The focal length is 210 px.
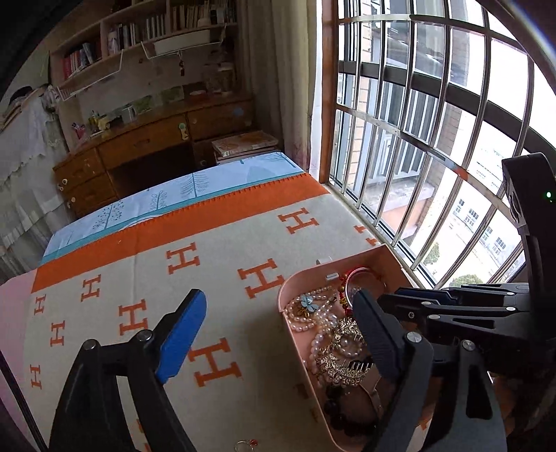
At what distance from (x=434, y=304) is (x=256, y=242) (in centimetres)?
22.6

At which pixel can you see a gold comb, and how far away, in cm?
(346, 373), 14.7 cm

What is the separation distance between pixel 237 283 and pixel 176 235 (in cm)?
13.5

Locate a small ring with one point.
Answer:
(245,445)

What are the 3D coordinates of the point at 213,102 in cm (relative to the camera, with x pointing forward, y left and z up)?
(85.0, 30.2, 64.3)

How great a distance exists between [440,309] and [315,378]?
12.2cm

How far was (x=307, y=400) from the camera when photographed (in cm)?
14.9

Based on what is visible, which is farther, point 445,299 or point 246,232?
point 246,232

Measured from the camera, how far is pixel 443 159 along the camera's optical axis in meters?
0.394

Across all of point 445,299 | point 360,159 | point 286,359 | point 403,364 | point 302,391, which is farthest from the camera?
point 360,159

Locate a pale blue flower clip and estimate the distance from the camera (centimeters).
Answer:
[308,301], 20.5 centimeters

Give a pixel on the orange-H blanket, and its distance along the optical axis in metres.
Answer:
(209,278), 0.247 metres

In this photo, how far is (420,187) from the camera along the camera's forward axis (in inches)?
20.31

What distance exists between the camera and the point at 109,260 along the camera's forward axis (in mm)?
269

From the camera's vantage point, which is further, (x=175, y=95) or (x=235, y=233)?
(x=175, y=95)

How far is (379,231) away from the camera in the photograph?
2.489ft

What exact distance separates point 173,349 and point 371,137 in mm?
782

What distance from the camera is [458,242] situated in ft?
1.392

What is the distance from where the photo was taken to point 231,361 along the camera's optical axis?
17.8 centimetres

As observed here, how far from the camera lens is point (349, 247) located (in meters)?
0.273

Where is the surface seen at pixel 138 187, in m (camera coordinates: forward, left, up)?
(1.078, 0.836, 0.291)
